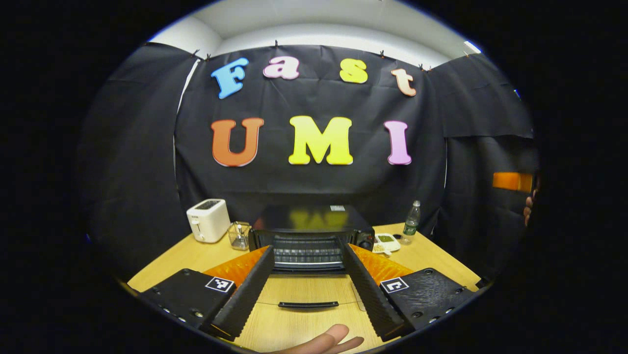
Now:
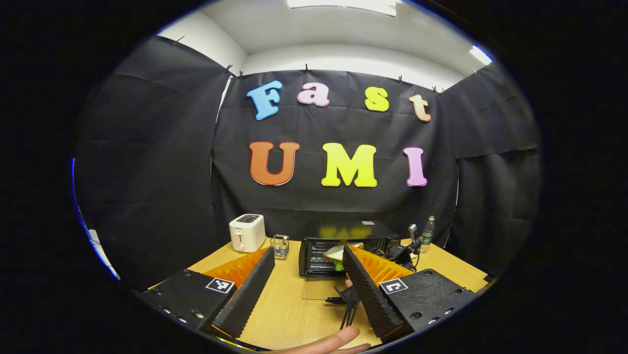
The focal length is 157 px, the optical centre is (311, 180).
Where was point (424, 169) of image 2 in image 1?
[408, 146]
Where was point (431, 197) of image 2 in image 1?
[416, 178]
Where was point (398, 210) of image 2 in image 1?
[377, 191]
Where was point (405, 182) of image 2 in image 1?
[386, 159]
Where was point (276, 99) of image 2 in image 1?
[241, 76]
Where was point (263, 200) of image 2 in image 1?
[226, 183]
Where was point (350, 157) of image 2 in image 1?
[321, 131]
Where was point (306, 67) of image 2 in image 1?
[276, 43]
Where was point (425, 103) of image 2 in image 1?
[409, 78]
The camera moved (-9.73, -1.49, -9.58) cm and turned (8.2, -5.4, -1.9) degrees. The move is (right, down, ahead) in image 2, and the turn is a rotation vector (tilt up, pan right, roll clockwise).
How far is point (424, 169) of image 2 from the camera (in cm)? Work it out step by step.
Same point in image 1: (408, 146)
Lens distortion: too large to triangulate
Depth by eye ≈ 82.5 cm
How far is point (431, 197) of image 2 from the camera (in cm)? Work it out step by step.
Same point in image 1: (416, 178)
Lens distortion: too large to triangulate
Depth by eye ≈ 81.1 cm
